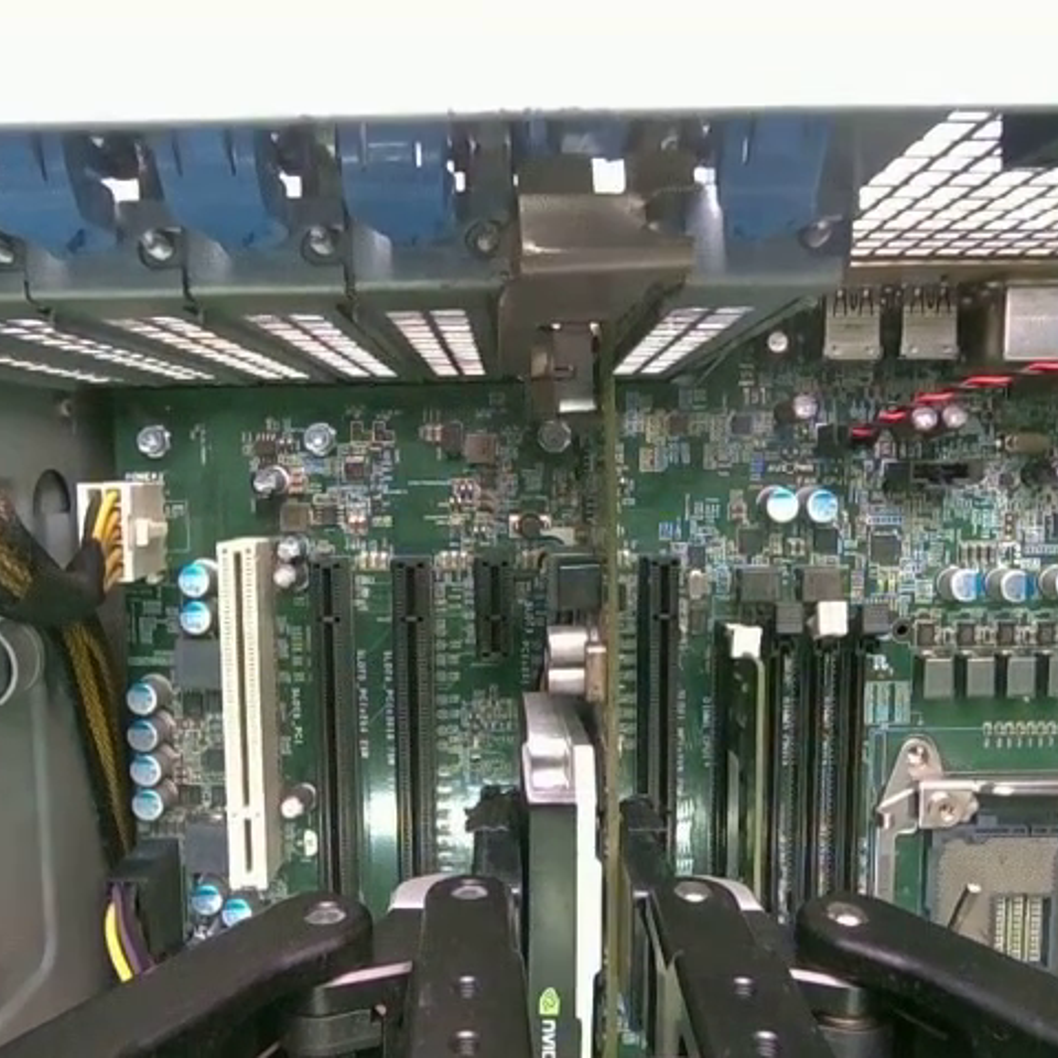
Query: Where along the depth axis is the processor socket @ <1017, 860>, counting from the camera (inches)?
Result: Close to 8.7 in.
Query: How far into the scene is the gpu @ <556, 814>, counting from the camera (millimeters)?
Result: That's 132 mm.
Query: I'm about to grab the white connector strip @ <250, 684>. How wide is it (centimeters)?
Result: That'd be about 1.3 cm.
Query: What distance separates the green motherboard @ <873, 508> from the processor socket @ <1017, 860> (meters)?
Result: Straight line: 0.099 m.
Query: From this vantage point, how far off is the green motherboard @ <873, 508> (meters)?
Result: Looks like 0.217 m.
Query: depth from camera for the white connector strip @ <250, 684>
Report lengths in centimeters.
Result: I'd estimate 20.9 cm.
